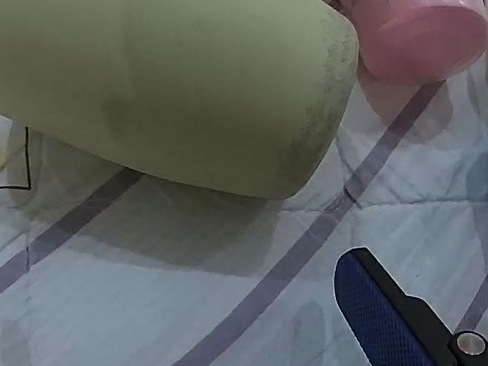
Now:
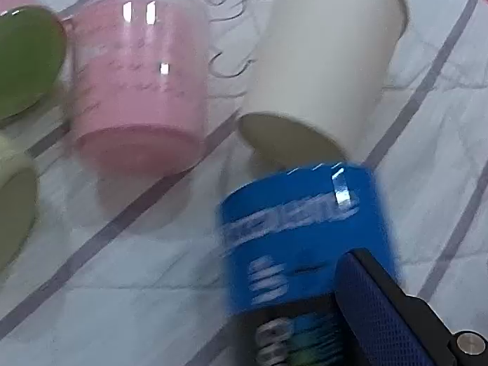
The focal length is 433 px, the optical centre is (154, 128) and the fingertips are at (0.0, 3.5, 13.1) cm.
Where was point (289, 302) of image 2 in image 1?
out of view
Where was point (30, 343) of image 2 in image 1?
[329, 279]
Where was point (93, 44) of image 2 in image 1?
out of view
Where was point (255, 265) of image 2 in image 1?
out of view
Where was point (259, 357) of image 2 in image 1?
out of view
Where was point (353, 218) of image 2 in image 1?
out of view
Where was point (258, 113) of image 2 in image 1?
out of view
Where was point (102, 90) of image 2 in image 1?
out of view
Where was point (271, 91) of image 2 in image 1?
out of view
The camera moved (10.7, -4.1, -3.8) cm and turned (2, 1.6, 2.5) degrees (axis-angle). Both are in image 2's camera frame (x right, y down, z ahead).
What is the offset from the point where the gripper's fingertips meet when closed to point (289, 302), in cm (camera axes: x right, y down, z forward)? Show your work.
Same point in image 1: out of view, so can't triangulate
Estimated depth ≈ 11.5 cm
Right of the camera ≈ 3.9 cm
Down from the camera ≈ 5.1 cm
From the fingertips = (right, down, depth) - fingertips = (3.9, 5.1, 11.5) - (0.0, 3.5, 13.1) = (3.9, 1.6, -1.6) cm
If I closed now, would that point be between the fingertips? maybe
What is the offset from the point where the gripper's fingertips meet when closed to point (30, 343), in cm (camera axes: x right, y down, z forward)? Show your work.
Same point in image 1: (329, 279)
Lens distortion: too large to triangulate
Estimated depth ≈ 16.3 cm
Right of the camera ≈ -5.3 cm
Down from the camera ≈ 9.2 cm
From the fingertips = (right, down, depth) - fingertips = (-5.3, 9.2, 16.3) - (0.0, 3.5, 13.1) = (-5.3, 5.7, 3.2) cm
If I closed now, would that point be between the fingertips? no
